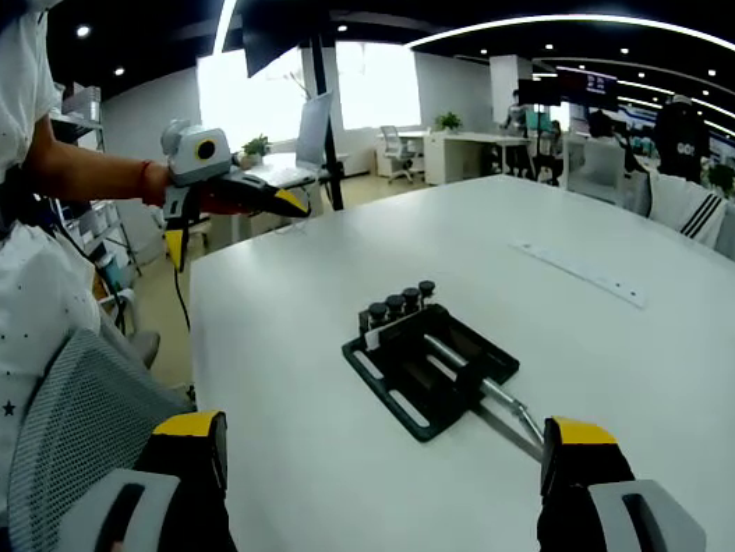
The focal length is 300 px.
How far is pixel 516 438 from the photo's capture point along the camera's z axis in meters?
0.206

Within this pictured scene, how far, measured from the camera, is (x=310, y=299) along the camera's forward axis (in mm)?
442

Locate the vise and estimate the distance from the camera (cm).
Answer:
(441, 368), 26.3 cm

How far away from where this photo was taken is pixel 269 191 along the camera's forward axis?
0.335 metres

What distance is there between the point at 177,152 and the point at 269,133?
430.6 centimetres

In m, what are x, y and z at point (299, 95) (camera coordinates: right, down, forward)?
(-1.058, -2.747, 3.825)

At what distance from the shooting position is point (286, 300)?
17.57 inches

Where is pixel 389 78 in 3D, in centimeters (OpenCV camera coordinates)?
(36.3, -347.6, 437.1)

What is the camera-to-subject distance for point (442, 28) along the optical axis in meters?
3.414

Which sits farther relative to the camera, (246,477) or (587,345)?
(587,345)

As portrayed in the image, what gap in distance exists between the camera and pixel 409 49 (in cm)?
427.0

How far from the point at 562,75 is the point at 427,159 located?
2.328m

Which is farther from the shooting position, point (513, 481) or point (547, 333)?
point (547, 333)

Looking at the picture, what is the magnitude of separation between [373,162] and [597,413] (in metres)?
5.138

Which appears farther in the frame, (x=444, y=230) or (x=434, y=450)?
(x=444, y=230)

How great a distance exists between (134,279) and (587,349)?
11.333 ft

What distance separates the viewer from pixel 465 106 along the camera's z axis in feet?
17.119

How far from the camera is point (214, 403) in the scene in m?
0.276
